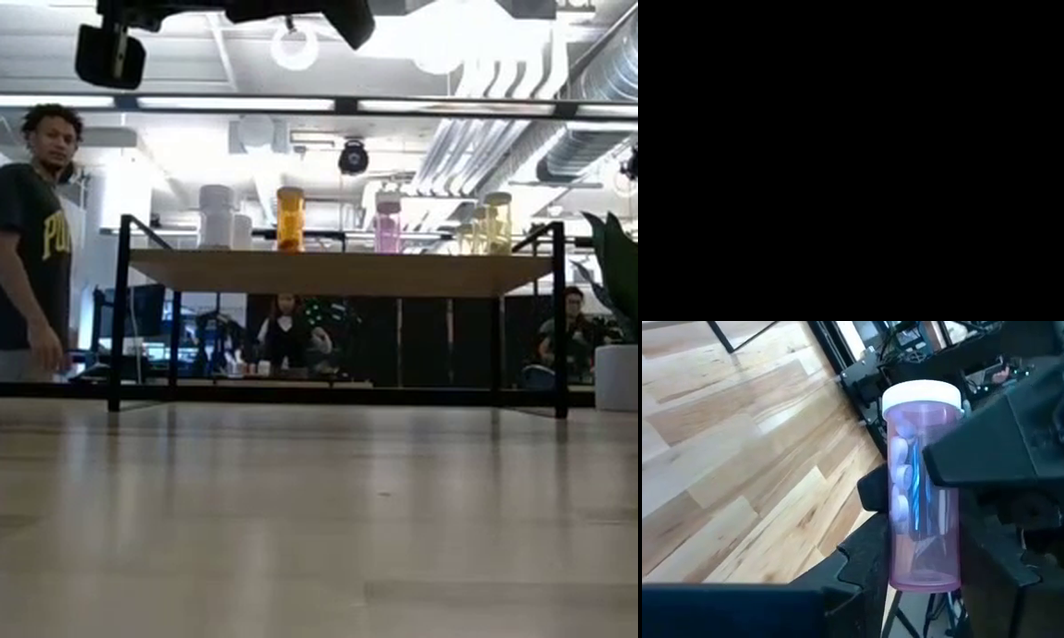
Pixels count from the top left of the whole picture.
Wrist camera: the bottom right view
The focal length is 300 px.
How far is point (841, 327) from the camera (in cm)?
67.4
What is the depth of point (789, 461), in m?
0.467
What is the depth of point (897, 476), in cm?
10.0
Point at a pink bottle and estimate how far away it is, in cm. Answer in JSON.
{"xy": [923, 491], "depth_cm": 9.6}
